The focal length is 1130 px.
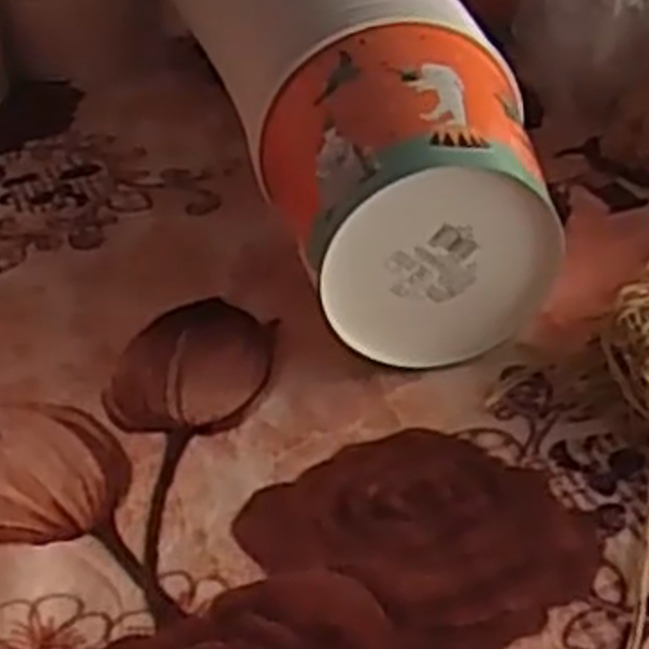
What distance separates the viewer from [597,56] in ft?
2.73

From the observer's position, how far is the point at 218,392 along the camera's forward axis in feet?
2.10

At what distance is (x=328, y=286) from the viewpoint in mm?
593

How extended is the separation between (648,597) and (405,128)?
258 millimetres

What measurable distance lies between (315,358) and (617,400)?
0.564 feet

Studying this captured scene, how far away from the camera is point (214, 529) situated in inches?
21.75

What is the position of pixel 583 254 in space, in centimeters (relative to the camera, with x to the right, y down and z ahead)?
(16.5, -4.5, 72.5)

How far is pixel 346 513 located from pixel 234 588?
0.07 meters

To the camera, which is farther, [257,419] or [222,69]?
[222,69]

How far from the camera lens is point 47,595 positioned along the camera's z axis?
52.2 centimetres

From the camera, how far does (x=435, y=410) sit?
24.02 inches

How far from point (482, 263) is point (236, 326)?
16.6cm

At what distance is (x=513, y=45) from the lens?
2.982 ft

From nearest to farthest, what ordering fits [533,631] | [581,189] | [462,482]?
[533,631] → [462,482] → [581,189]

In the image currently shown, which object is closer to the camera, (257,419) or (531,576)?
(531,576)

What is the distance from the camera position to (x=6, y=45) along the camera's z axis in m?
1.04

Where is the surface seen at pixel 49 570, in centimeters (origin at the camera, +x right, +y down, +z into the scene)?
(-13.1, 11.7, 53.6)

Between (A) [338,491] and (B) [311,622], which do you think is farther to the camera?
(A) [338,491]

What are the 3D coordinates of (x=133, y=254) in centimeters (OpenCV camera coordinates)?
(-13.1, -4.8, 78.5)

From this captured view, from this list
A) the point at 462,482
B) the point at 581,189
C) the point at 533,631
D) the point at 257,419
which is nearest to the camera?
the point at 533,631

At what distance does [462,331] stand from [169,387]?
169mm

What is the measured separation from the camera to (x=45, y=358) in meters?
0.69

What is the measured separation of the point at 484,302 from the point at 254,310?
156 millimetres
